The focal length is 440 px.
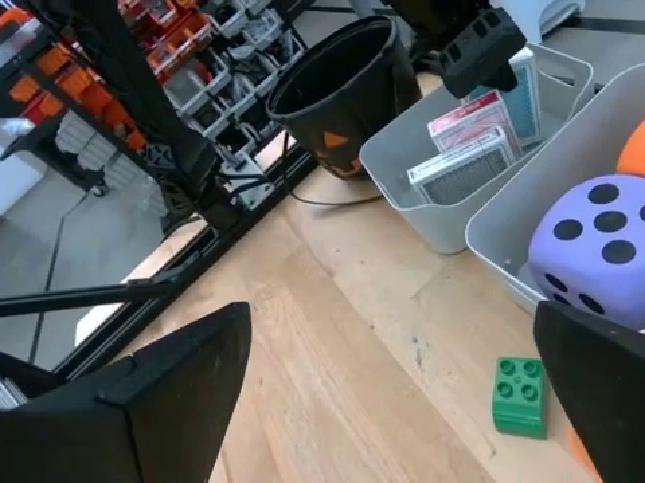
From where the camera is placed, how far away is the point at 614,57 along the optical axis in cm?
162.8

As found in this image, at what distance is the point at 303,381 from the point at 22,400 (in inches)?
17.01

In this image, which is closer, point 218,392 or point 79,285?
point 218,392

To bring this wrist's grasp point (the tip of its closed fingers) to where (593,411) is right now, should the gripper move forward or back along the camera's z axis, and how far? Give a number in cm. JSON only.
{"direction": "back", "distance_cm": 2.7}

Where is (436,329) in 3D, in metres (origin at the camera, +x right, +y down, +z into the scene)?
(0.098, 0.076, 0.367)

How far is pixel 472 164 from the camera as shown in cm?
38.5

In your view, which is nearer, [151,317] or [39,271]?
[151,317]

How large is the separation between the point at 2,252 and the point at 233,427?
5.391 m

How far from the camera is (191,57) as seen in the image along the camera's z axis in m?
2.098

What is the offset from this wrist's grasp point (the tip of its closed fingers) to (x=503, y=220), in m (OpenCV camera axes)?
(0.118, -0.035, 0.208)

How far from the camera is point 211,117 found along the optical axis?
2.172 meters

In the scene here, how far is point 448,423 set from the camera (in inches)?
12.31

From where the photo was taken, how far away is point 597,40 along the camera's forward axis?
1738 millimetres

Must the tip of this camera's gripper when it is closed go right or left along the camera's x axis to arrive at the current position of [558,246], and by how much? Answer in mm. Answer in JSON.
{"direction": "right", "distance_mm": 125}

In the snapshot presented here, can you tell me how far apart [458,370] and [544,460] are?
86mm

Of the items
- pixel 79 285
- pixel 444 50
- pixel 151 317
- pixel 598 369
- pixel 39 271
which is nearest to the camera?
pixel 598 369

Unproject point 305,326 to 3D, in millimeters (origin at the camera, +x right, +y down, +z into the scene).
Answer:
(-17, 91, 463)

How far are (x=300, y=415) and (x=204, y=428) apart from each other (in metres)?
0.338

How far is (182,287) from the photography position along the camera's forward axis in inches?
25.82

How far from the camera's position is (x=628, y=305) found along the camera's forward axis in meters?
0.223

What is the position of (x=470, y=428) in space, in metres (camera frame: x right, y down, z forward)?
(0.106, 0.133, 0.300)

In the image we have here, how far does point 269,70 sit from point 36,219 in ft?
12.673

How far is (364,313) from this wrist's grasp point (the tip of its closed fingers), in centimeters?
32.3

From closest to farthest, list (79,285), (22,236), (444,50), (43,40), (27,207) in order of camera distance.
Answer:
(444,50) < (43,40) < (79,285) < (22,236) < (27,207)

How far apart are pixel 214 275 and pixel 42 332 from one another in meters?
3.216

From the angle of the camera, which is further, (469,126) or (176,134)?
(176,134)

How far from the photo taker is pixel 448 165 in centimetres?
38.0
